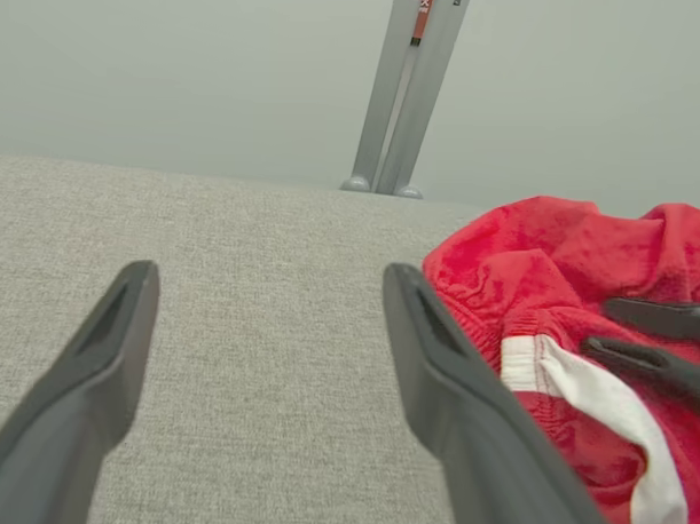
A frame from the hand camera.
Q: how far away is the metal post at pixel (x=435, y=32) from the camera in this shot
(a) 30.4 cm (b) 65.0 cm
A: b
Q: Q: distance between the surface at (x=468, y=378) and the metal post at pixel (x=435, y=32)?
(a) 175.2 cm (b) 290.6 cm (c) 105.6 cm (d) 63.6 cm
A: d
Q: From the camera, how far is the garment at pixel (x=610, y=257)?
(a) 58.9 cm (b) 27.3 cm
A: b
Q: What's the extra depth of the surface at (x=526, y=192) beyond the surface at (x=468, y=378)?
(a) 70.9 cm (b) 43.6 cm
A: a
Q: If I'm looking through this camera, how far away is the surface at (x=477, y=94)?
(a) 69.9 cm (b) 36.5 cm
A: a
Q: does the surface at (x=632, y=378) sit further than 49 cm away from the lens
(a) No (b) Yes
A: a
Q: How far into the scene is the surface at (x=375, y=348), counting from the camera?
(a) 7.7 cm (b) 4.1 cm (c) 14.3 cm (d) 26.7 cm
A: d
